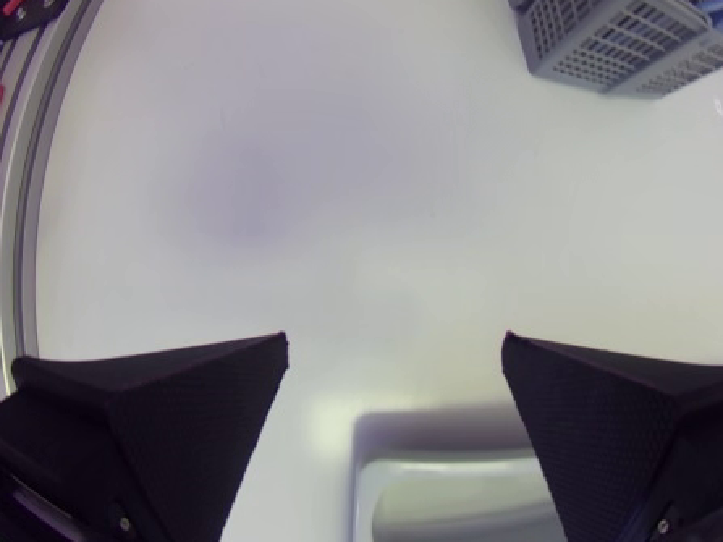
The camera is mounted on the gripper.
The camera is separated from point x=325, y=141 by 19.8 centimetres.
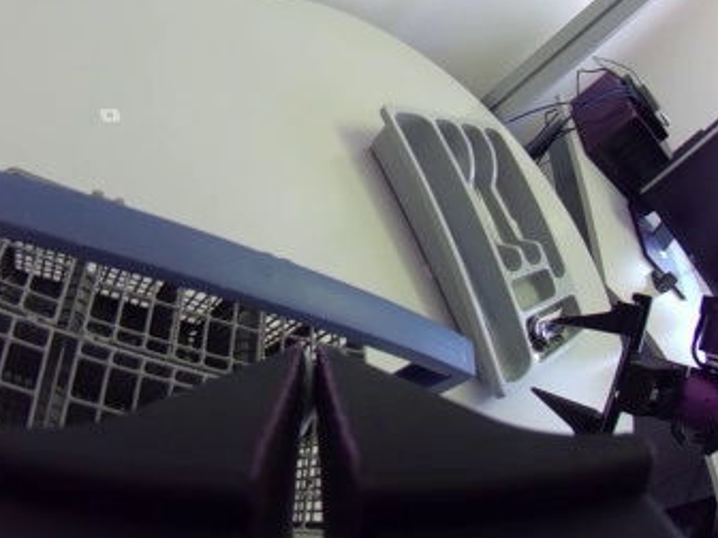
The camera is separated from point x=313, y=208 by 48.5 centimetres.
